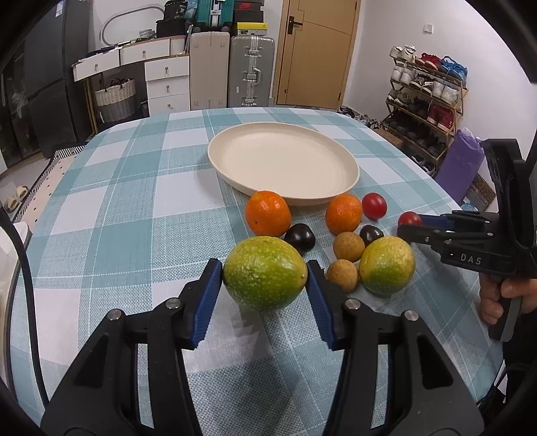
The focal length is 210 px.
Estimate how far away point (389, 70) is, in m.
1.44
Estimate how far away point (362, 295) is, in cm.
15.0
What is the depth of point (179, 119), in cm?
39.5
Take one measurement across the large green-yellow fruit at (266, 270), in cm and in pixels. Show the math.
True size: about 4.4 cm
Opposite edges: (236, 301), (291, 245)
Size in the image = sqrt((291 - 236)^2 + (301 - 245)^2) = 78 px
